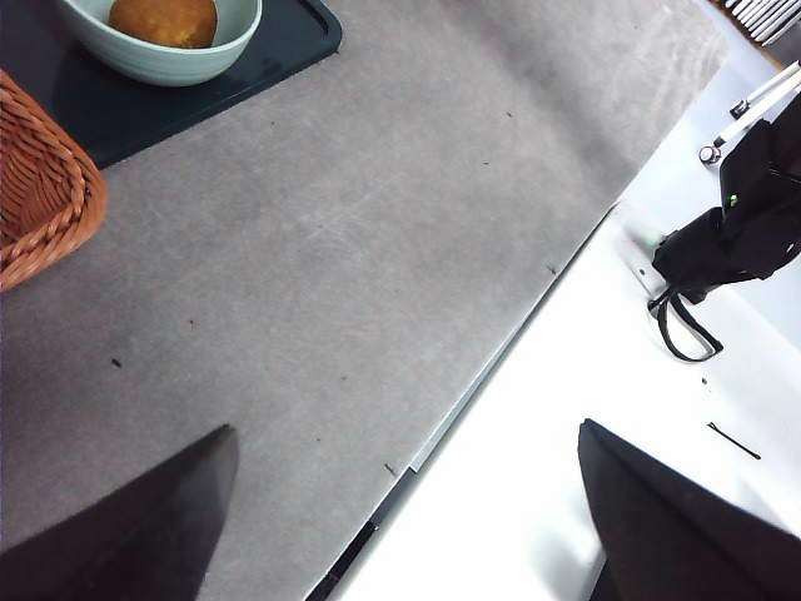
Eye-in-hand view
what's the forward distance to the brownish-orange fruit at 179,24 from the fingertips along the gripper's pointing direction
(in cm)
27.4 centimeters
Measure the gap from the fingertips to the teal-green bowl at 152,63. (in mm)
303 millimeters
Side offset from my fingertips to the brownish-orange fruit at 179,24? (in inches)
5.5 inches left
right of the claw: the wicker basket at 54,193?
No
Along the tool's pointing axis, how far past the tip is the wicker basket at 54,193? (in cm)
16.1 centimeters
